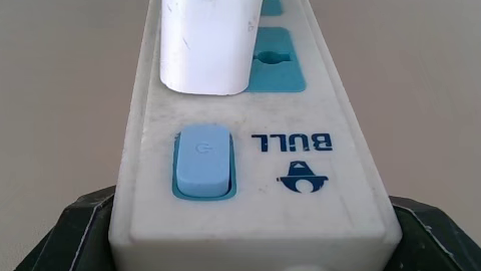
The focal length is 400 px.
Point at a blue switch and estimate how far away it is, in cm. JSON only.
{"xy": [201, 161], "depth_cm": 8.1}
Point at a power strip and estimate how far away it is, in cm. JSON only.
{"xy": [253, 184], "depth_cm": 8.1}
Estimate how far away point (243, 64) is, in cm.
9.6
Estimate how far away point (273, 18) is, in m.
0.123
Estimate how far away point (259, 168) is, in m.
0.084
